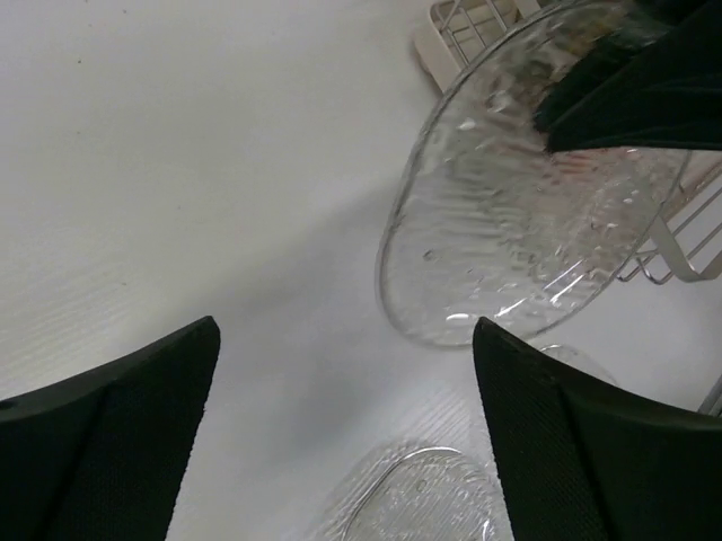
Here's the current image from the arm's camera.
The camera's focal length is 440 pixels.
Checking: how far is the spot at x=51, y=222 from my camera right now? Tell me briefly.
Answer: Approximately 11.2 inches.
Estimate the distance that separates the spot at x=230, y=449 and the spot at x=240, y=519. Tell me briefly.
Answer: They're about 1.8 inches apart.
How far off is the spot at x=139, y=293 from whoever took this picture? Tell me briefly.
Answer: It's 11.6 inches away.
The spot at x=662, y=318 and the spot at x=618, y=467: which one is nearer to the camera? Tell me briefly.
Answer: The spot at x=618, y=467.
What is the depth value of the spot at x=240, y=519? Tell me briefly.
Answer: Looks like 11.4 inches.
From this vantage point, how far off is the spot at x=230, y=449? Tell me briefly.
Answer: Roughly 11.7 inches.
